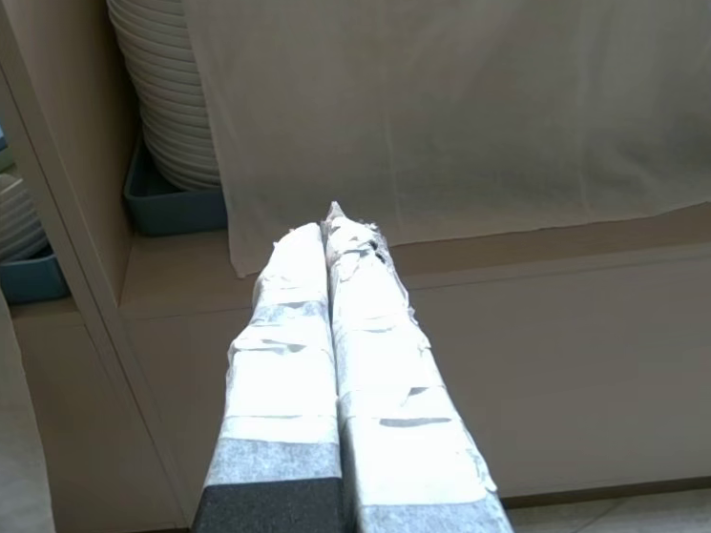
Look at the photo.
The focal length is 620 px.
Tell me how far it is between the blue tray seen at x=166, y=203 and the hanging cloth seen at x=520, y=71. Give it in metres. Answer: Straight line: 0.293 metres.
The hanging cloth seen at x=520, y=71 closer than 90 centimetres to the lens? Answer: Yep
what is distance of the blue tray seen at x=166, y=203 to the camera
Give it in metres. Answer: 0.499 metres, roughly.
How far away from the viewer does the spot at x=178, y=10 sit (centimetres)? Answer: Around 42.2 centimetres.
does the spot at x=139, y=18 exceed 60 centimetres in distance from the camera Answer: Nope
